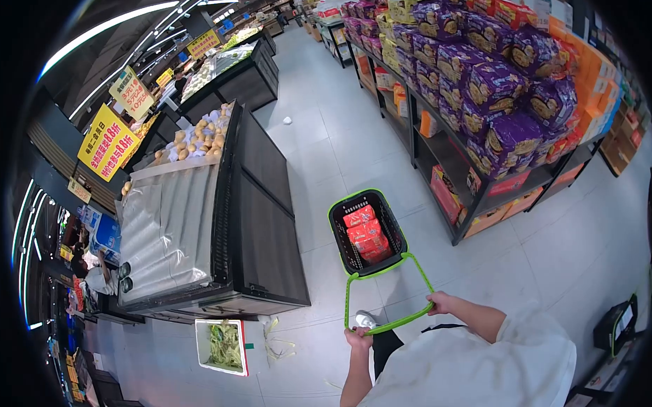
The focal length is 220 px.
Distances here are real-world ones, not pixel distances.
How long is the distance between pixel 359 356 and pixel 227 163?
1268 millimetres

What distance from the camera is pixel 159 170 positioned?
122.0 centimetres

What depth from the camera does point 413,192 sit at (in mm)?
1794

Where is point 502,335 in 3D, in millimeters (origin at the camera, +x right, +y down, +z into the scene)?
(321, 237, 233)

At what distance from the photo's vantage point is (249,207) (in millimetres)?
1296

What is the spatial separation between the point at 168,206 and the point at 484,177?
1.66m

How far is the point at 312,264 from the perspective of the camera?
1.77m

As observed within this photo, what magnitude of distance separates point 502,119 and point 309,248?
164.0cm

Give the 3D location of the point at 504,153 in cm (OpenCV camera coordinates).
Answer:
(56.8, -17.3, 49.7)

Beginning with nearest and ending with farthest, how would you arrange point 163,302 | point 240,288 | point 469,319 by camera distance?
point 469,319 < point 240,288 < point 163,302

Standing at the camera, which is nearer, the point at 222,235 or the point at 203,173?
the point at 222,235

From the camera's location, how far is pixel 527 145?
43.4cm

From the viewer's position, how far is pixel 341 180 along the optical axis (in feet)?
7.04

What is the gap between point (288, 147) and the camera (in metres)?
2.99

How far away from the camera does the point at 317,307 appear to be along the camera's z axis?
156.5cm

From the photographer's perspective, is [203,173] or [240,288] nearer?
[240,288]

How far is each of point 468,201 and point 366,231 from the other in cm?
67.1

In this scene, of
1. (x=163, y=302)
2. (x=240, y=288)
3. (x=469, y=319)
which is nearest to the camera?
(x=469, y=319)

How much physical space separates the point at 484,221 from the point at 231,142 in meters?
1.80

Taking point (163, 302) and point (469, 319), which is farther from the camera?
point (163, 302)

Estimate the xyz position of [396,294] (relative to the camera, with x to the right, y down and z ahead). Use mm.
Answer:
(523, 678, 1435)

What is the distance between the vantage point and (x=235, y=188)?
4.069 feet

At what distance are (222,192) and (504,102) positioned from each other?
1.36 metres
